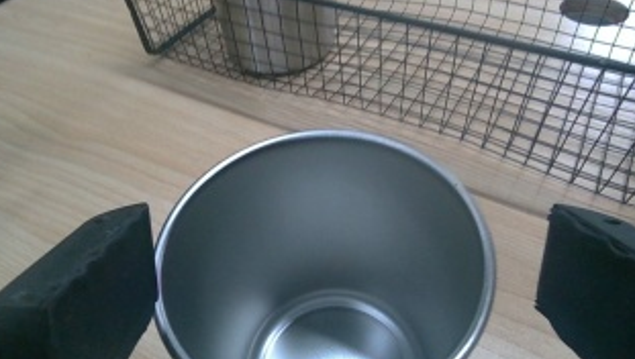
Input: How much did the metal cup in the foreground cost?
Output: Can't tell from the photo.
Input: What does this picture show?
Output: An empty metal cup stands on a light wooden surface between two dark gripper fingers, with a wire mesh basket and another metal container behind it.
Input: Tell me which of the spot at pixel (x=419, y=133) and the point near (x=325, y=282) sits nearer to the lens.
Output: The point near (x=325, y=282).
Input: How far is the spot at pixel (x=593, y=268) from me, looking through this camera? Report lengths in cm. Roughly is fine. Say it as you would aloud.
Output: Seven centimetres.
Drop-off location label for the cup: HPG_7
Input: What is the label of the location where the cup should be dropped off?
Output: The cup should be dropped off at HPG_7.
